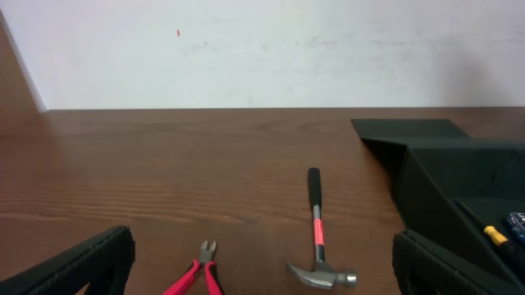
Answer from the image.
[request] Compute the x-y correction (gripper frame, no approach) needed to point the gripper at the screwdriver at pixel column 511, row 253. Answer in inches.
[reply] right: 9.6 inches / down: 5.3 inches
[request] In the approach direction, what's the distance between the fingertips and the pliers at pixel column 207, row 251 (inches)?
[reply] 5.2 inches
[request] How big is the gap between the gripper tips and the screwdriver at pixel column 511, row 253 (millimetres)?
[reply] 301 millimetres
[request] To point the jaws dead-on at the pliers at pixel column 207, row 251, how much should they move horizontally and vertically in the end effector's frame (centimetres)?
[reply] left: 5.9 centimetres / down: 14.7 centimetres
